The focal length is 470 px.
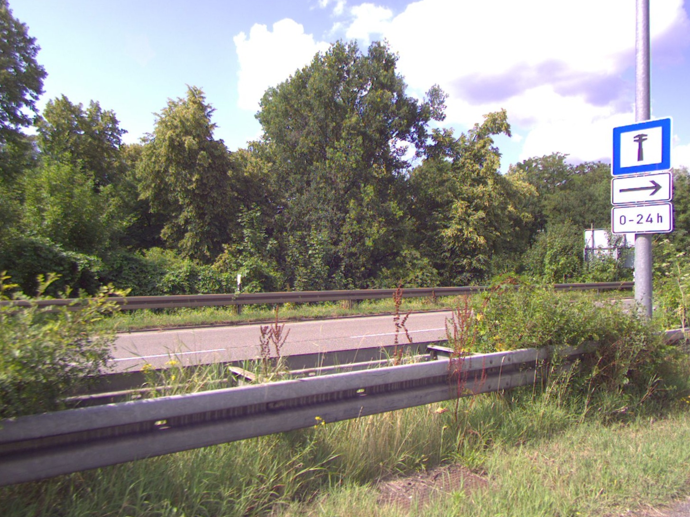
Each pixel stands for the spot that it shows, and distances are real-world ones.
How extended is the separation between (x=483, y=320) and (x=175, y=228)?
27.0m

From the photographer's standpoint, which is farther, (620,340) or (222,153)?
(222,153)

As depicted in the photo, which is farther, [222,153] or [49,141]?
[49,141]

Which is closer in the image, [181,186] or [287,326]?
[287,326]

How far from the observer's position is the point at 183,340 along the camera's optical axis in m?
9.19

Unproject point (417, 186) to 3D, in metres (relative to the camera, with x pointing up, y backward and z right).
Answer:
(4.64, -31.99, 4.83)

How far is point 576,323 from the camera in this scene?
179 inches

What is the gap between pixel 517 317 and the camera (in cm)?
439

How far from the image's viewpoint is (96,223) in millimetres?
16225

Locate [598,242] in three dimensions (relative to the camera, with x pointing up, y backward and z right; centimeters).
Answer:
(90, -2945, 1516)

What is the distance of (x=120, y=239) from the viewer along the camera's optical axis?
31.6 metres

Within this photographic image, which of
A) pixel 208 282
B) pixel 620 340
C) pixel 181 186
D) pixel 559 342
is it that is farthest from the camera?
pixel 181 186

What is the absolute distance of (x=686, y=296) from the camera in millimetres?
6588

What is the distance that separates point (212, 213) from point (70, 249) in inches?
559

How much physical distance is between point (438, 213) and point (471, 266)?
3.86 metres

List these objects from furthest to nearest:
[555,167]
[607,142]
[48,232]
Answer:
1. [555,167]
2. [48,232]
3. [607,142]

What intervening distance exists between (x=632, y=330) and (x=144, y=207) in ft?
105

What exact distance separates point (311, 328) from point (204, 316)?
314 centimetres

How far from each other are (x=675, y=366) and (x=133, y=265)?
15224 millimetres

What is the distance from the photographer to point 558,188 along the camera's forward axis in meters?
66.3

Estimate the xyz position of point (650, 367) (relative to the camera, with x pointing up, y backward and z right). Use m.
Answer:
(-1.12, -5.26, 3.23)

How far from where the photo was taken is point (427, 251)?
3182 cm

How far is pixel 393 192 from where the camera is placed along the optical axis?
35659 mm
